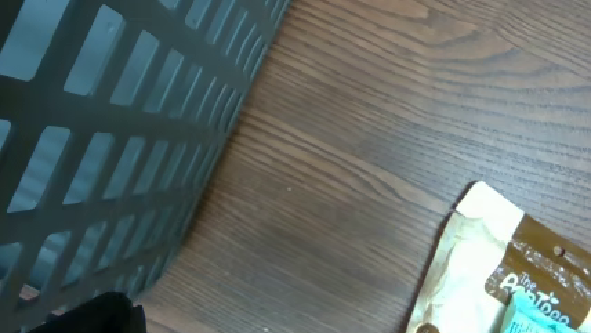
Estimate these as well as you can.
Ranking the point at x=78, y=107 and the point at x=511, y=151 by depth, the farther comes out as the point at x=511, y=151.
The range from the camera to the point at x=315, y=28 is 33.6 cm.
The point at x=577, y=188 lies at roughly 29.7 cm from the camera.
